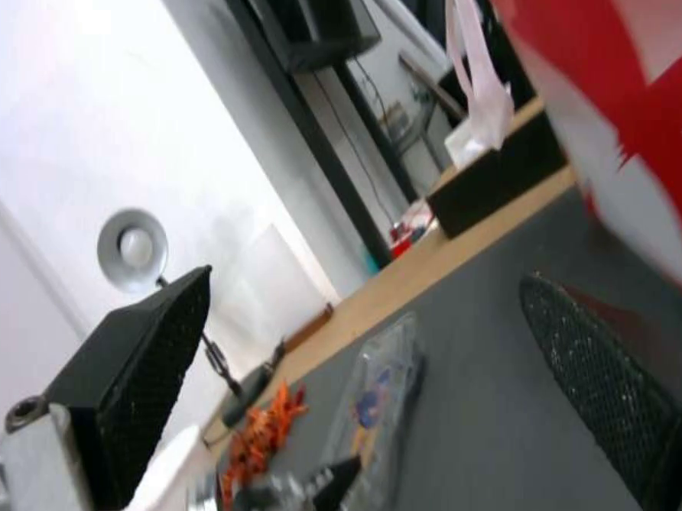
estimated 3D distance, the spot at column 33, row 83 to the spot at column 573, row 441 (inches): 54.3
closer to viewer the spot at column 128, row 219 vs the spot at column 324, row 253: spot at column 128, row 219
the spot at column 573, row 441 distance to camera (inches): 10.4
the spot at column 320, row 214 z-depth (inches): 41.3
